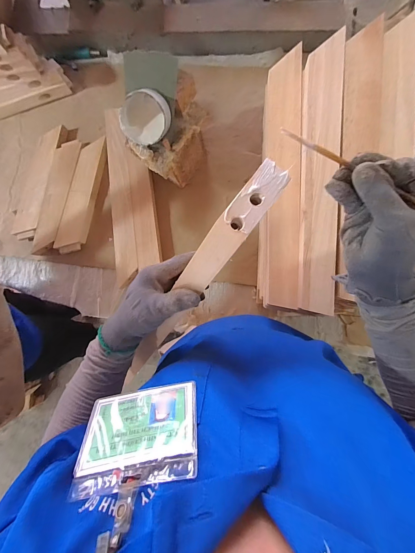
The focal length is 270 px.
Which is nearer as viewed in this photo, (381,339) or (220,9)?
(381,339)

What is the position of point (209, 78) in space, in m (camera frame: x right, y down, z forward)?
(0.005, -0.478, 0.659)

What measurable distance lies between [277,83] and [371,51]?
0.460 ft

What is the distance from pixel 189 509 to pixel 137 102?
0.571 m

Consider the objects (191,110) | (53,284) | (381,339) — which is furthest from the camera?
(53,284)

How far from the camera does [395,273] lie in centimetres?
24.5

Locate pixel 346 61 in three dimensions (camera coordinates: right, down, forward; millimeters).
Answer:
(213, -329, 419)

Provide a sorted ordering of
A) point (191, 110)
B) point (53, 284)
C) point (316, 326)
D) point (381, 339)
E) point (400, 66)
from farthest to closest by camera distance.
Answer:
point (53, 284) → point (316, 326) → point (191, 110) → point (400, 66) → point (381, 339)

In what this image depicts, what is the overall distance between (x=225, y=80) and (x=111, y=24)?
325 mm

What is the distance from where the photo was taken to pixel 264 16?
0.654m

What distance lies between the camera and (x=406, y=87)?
0.409 meters

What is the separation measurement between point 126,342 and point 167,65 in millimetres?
457

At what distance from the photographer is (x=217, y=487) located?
0.175 m

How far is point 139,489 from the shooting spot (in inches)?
7.77

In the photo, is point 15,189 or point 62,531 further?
point 15,189

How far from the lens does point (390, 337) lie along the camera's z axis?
0.288 meters

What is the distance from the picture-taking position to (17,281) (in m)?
0.704

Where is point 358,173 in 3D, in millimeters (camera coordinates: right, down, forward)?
(125, -85, 226)

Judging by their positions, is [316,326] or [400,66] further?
[316,326]

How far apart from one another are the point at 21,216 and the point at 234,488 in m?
0.754

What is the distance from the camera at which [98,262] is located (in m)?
0.682

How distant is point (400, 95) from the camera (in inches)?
16.13

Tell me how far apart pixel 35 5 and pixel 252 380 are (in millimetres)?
1054
